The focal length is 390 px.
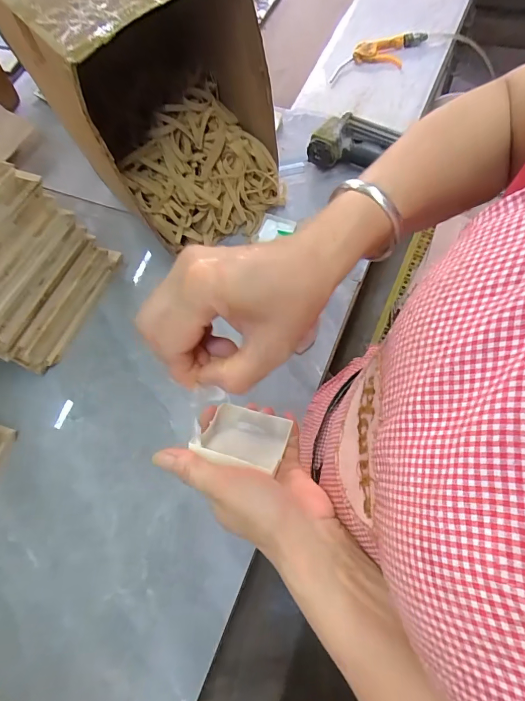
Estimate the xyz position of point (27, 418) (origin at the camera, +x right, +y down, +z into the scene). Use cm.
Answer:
(-40.0, 12.1, 71.5)

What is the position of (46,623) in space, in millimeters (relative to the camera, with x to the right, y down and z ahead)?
(-299, 386, 570)

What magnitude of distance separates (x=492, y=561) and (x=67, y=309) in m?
0.744

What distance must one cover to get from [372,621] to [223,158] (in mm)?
731

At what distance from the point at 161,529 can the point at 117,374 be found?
11.09 inches

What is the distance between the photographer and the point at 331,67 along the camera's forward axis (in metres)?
0.985

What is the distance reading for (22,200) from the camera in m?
0.591

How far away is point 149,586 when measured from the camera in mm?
581

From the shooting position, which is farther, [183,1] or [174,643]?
[174,643]

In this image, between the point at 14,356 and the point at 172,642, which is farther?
the point at 14,356

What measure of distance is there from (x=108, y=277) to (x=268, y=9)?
89.2 cm

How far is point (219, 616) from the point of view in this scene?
0.558m

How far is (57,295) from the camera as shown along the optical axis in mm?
698

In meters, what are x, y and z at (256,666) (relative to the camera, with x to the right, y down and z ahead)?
(-0.010, 0.869, 1.046)

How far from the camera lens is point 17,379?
740mm

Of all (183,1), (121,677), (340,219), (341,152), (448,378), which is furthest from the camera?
(341,152)

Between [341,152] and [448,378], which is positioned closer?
[448,378]

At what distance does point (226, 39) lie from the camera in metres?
0.553

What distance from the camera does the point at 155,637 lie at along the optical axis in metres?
0.555

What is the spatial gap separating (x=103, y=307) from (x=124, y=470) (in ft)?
0.999

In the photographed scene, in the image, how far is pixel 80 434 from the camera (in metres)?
0.696

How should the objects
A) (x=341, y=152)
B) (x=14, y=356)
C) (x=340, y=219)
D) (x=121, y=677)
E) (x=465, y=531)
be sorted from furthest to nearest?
(x=341, y=152) → (x=14, y=356) → (x=121, y=677) → (x=340, y=219) → (x=465, y=531)

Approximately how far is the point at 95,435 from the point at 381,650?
0.588 m
